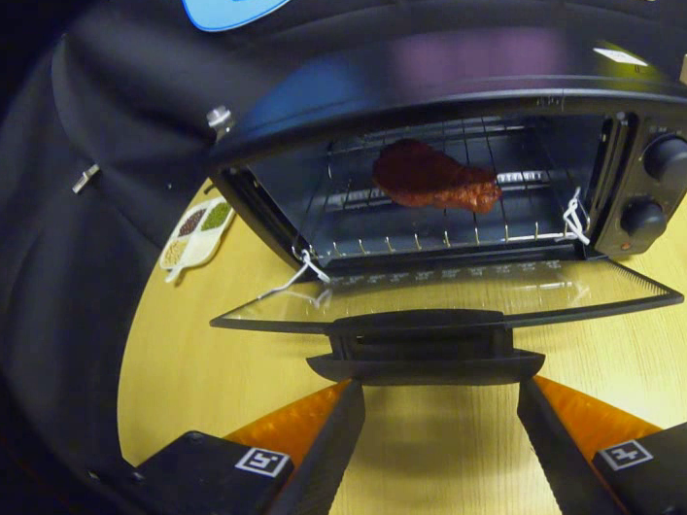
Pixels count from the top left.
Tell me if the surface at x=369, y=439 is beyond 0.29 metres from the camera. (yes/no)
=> no
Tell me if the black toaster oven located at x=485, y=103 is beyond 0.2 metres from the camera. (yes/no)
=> no
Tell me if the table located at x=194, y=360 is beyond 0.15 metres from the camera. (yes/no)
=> yes
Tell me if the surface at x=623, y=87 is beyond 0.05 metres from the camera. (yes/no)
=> yes
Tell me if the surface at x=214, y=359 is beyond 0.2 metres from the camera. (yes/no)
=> yes
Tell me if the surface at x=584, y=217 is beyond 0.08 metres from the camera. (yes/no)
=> yes
